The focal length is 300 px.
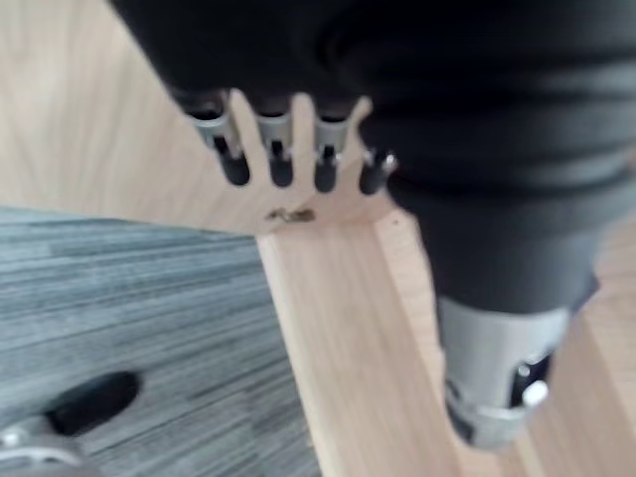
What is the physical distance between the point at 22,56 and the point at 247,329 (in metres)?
0.524

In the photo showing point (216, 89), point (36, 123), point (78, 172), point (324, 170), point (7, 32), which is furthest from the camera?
point (78, 172)

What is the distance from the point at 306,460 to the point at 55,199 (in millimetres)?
639

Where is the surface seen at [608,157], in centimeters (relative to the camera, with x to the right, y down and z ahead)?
(4.1, -1.3, 4.4)

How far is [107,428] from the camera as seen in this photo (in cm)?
45.9

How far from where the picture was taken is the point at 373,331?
0.736 metres

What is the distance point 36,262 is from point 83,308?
0.099m

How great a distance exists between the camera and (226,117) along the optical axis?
0.364 ft

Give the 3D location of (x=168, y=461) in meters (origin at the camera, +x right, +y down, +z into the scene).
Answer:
(-0.256, 0.355, 0.488)

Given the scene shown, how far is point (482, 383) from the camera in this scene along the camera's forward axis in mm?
86

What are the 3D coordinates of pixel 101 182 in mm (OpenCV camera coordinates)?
(-290, -80, 392)

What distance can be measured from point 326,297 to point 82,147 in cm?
50.5

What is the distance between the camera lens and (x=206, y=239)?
2.093ft

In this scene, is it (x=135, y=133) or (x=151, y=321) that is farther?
(x=151, y=321)

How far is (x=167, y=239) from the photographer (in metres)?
0.594

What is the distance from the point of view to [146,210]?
0.485 metres

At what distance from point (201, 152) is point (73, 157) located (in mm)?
138

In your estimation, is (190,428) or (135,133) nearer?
(135,133)

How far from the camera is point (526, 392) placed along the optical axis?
84mm

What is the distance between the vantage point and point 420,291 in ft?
2.504

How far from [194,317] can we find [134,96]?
420 millimetres

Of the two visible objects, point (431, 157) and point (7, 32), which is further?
point (7, 32)

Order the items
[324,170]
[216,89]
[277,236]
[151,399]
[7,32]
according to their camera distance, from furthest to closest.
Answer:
[277,236], [151,399], [7,32], [324,170], [216,89]
